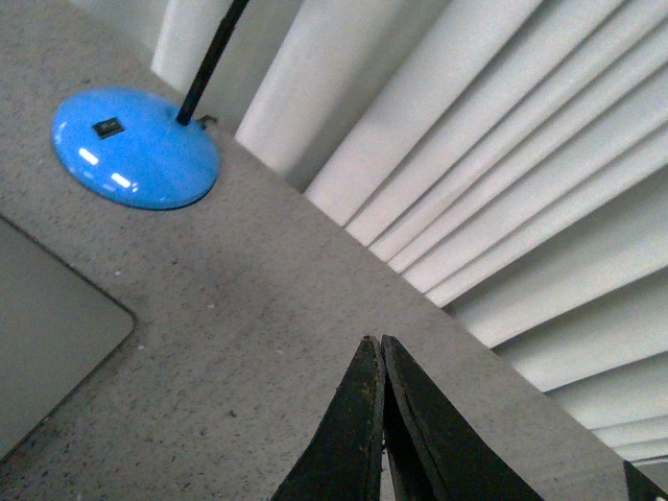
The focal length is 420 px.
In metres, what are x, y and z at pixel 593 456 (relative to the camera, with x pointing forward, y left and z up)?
(0.493, -0.310, -0.241)

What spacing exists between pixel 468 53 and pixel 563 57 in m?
0.065

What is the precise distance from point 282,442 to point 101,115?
0.302 metres

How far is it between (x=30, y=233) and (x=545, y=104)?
38.9 centimetres

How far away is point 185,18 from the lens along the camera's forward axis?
400 mm

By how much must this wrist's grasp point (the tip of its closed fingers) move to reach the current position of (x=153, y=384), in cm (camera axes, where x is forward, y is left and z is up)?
(17.7, 12.9, -6.4)

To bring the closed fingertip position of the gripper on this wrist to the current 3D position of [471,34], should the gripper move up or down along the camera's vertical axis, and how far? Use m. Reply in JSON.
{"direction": "up", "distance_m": 0.186}

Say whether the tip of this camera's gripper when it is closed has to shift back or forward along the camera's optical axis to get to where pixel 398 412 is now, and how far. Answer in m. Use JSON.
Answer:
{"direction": "back", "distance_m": 0.021}

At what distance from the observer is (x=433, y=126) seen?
364mm

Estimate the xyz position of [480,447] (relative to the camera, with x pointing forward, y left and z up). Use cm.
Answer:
(6.5, -2.3, -3.0)

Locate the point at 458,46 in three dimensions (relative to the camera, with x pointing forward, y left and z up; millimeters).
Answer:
(313, -94, 159)

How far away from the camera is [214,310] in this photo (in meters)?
0.332

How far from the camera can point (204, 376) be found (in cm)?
29.9

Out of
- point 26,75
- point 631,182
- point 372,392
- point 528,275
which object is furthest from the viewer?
point 528,275

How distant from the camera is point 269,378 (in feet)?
1.068

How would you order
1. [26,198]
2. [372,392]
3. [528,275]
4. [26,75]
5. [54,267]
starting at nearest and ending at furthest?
[372,392], [54,267], [26,198], [26,75], [528,275]

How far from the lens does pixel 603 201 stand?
0.344 m

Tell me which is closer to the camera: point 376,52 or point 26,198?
point 26,198

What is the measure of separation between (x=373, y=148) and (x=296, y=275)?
141 millimetres

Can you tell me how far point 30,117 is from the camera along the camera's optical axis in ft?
1.111

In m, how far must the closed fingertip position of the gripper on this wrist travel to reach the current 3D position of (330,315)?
0.295

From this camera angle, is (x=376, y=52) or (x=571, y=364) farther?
(x=571, y=364)

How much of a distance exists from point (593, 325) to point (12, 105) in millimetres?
586

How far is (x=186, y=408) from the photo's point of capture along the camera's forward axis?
0.921ft

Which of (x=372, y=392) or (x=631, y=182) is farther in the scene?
(x=631, y=182)

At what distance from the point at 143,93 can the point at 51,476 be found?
1.047ft

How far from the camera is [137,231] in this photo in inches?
13.15
